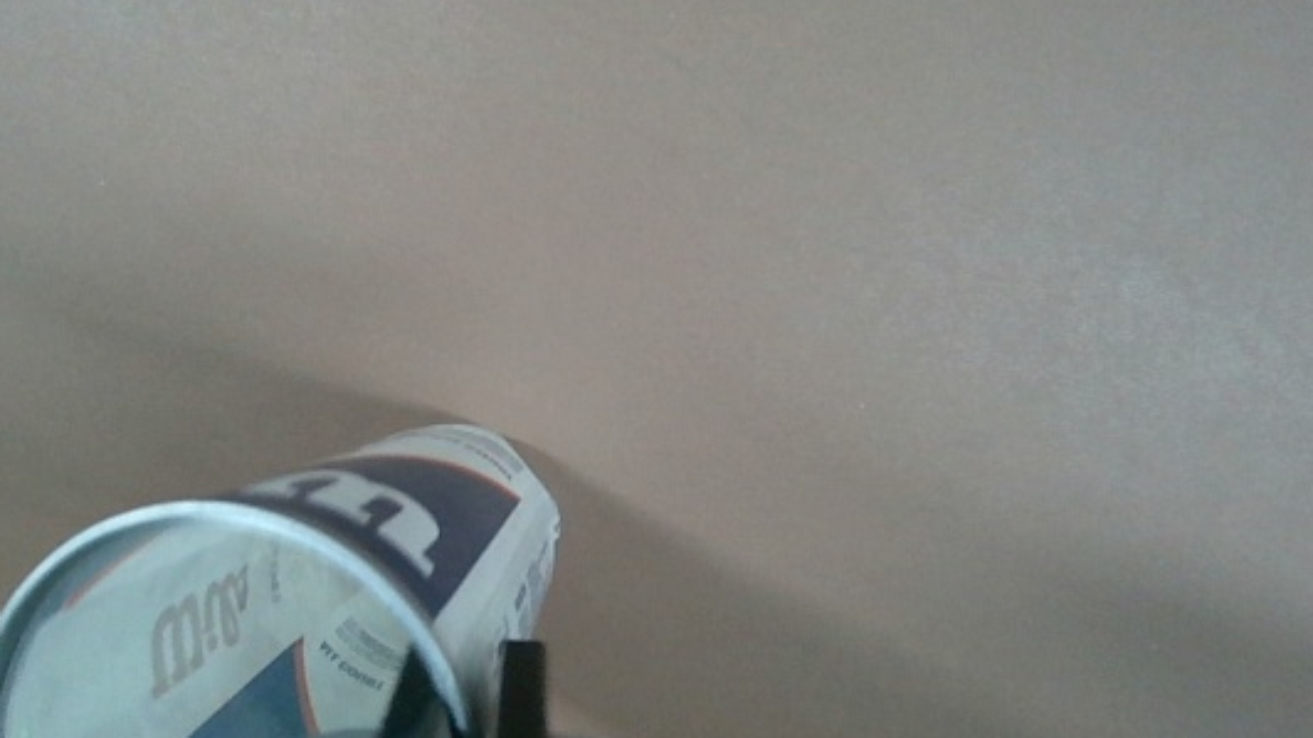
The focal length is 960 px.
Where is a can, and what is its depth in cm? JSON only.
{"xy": [240, 628], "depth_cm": 20.9}
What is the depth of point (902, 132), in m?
0.312
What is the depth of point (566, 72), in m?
0.322
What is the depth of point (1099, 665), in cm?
32.2
